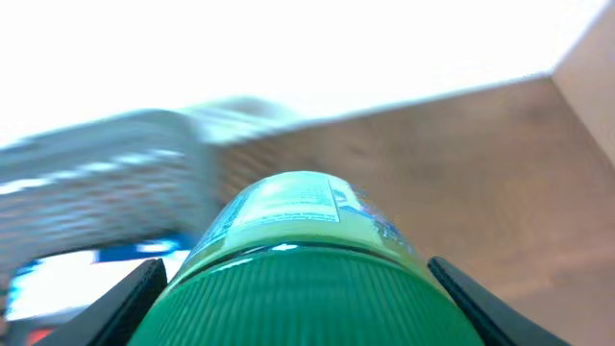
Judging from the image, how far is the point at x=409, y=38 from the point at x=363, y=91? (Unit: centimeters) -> 11.6 centimeters
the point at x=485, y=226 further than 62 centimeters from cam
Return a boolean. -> False
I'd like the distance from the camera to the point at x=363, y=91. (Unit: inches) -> About 21.2 inches.
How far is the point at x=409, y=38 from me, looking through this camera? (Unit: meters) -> Looks like 0.449 meters.
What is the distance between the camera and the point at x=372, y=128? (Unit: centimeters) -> It's 57.4 centimeters away.
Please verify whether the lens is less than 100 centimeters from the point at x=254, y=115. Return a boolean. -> True
